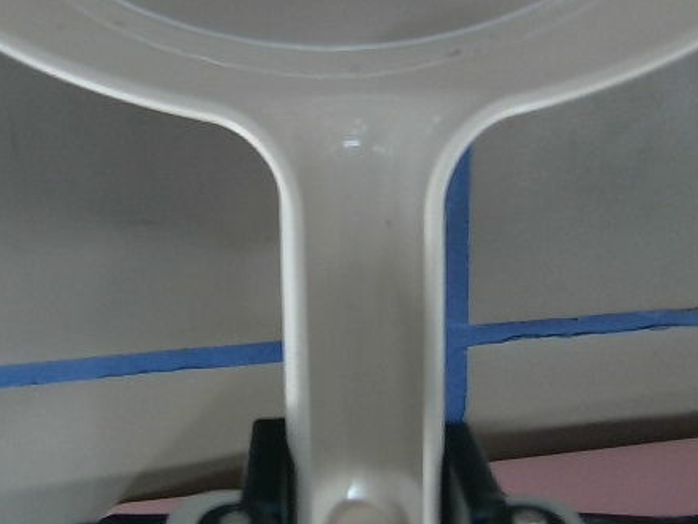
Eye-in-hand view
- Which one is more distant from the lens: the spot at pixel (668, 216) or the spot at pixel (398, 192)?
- The spot at pixel (668, 216)
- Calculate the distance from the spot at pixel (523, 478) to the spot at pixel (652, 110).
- 14.4 cm
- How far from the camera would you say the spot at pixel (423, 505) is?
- 14.3 cm
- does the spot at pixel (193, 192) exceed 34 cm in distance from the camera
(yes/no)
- No
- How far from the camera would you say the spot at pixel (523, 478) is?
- 28.8 cm
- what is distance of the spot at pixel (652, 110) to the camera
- 26.2 cm
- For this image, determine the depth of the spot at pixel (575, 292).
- 27.8 cm
